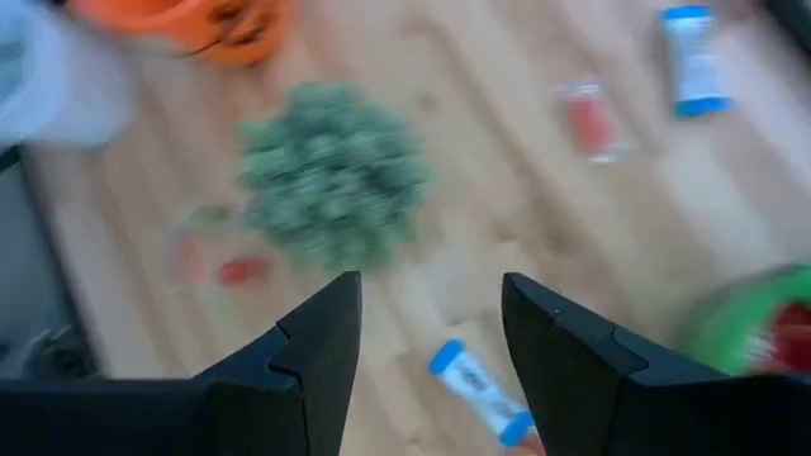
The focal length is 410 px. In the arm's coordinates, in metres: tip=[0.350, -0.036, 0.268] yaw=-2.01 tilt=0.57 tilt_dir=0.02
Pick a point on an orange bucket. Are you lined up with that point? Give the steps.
Orange bucket: pixel (229, 31)
Spot straight below the gripper: (497, 288)
Gap right in the picture ≈ -0.217 m
Gap up in the picture ≈ 0.224 m
Picture right, in the arm's axes = (cos(yaw), sin(yaw)) = (cos(-2.01), sin(-2.01)) = (-0.425, -0.905)
Picture up, in the arm's axes = (-sin(yaw), cos(yaw)) = (0.905, -0.425)
Move = gap right × picture right + gap up × picture up = -0.217 × (-0.425, -0.905) + 0.224 × (0.905, -0.425) = (0.295, 0.101) m
Target = tip + move = (0.350, -0.036) + (0.295, 0.101) = (0.645, 0.065) m
Distance to move = √(0.295² + 0.101²) = 0.312 m
Lined up (within 0.02 m)? 0.312 ≥ 0.02, so no
